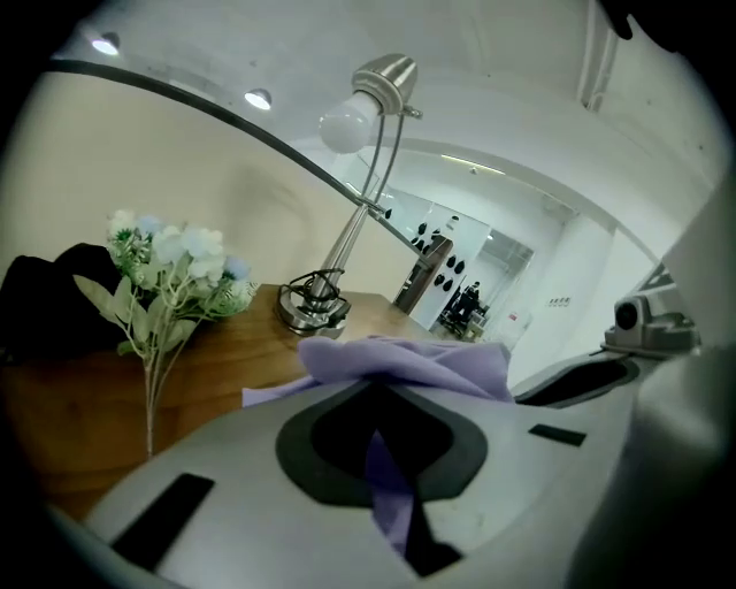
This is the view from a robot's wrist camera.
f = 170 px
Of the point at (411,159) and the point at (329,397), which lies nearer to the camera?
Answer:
Going with the point at (329,397).
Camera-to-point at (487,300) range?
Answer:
Estimated at 3.67 m.
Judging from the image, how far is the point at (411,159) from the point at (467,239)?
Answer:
About 2.24 m.
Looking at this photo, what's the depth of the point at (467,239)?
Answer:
That's 3.00 m.
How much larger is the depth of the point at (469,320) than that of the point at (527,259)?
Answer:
1.40 m, approximately.
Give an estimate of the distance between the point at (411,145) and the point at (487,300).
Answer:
3.59 m or so.
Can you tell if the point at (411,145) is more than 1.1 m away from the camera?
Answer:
Yes
